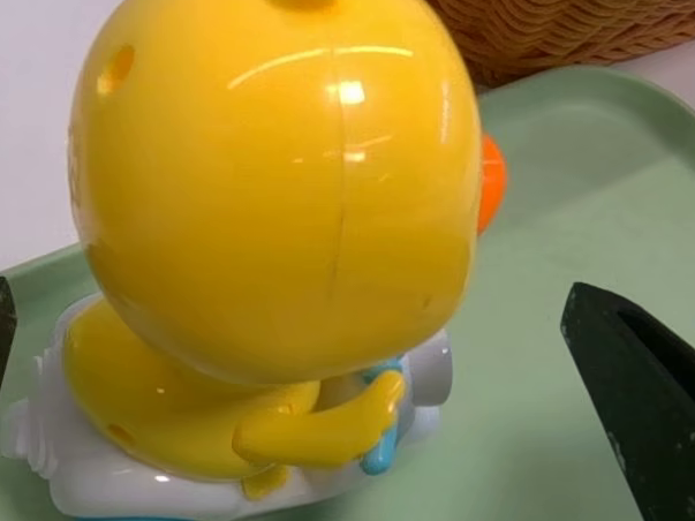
Judging from the image, how far is the spot at column 304, row 362 from the spot at column 238, row 143? Answer in metres.

0.029

I need the actual distance from the spot at column 673, row 146 to the spot at column 424, row 333, not the on-screen one. Answer in metres.

0.210

How far is the spot at column 421, row 301 to the spot at column 459, row 406? Answer in metres.

0.112

quick check: the spot at column 459, row 406 or the spot at column 421, row 301 closer to cam?

spot at column 421, row 301

Figure out whether the spot at column 304, row 362 or the spot at column 51, row 475 is nearer the camera.

spot at column 304, row 362

I need to know which of the spot at column 673, row 146 and the spot at column 424, row 333 is farther from the camera.

spot at column 673, row 146

